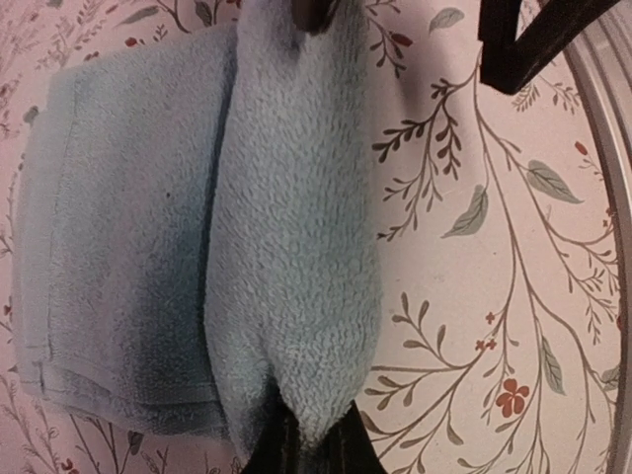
Tell me which of the spot at pixel (x=95, y=417) and the spot at pixel (x=250, y=429) is more distant from the lens.
[A] the spot at pixel (x=250, y=429)
[B] the spot at pixel (x=95, y=417)
B
Estimate the real-world distance between the spot at pixel (x=412, y=405) and the spot at pixel (x=201, y=359).
[A] 21 cm
[B] 8 cm
[C] 13 cm
[D] 34 cm
B
Work out how far the spot at pixel (x=412, y=405) is from the camera's viewpoint.
[A] 5 cm
[B] 11 cm
[C] 22 cm
B
